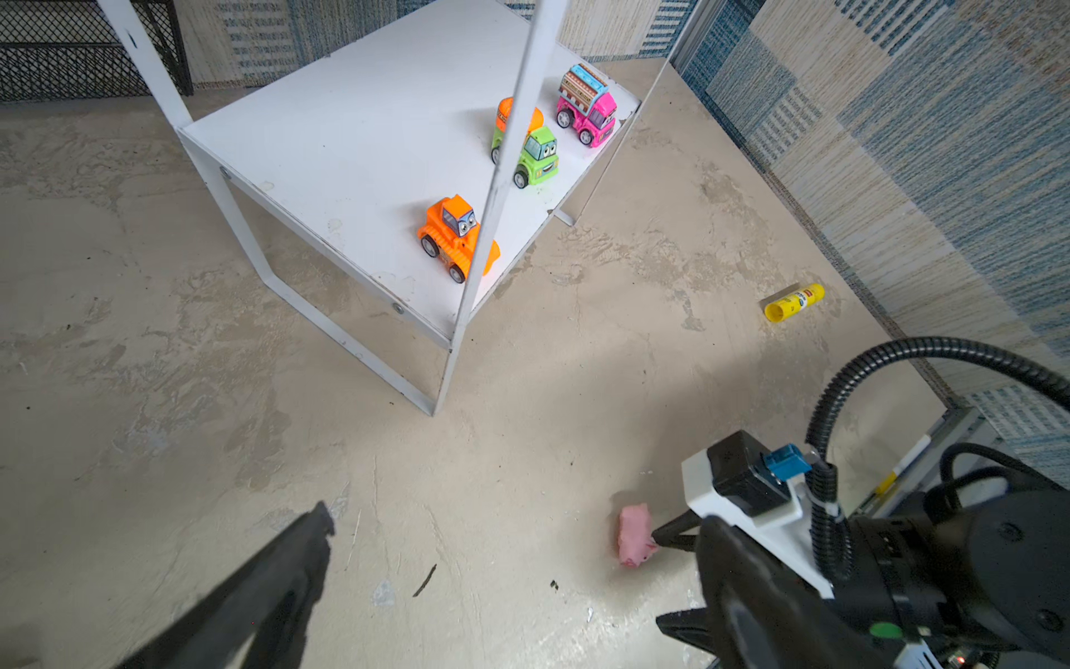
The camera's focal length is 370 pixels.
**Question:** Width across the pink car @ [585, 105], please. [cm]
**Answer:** 5.0 cm

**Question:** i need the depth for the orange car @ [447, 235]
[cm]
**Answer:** 20.7 cm

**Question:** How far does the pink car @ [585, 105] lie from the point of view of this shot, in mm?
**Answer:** 282 mm

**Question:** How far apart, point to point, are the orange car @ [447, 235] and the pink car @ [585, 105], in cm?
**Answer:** 15.9 cm

